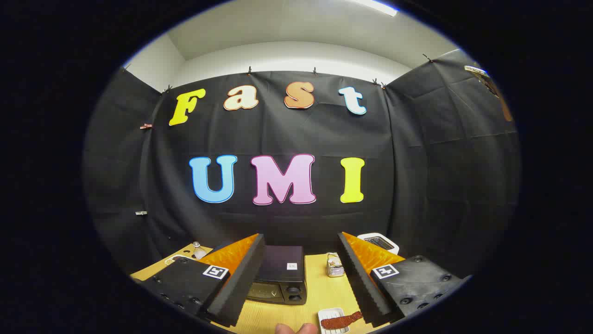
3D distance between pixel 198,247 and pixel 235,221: 316 mm
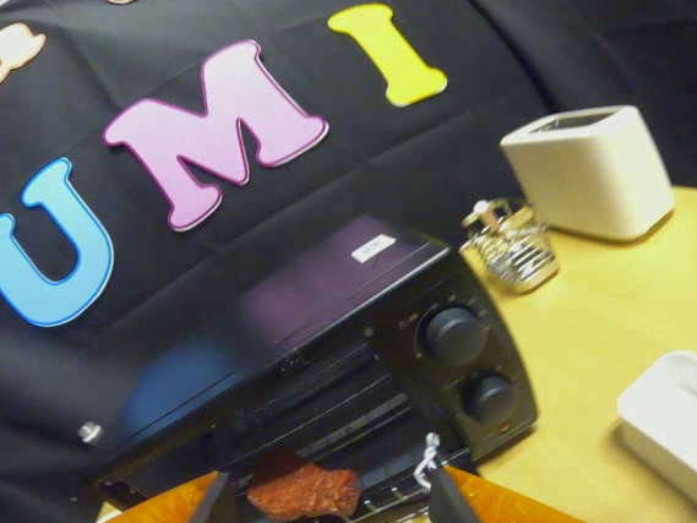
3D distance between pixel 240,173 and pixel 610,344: 641 mm
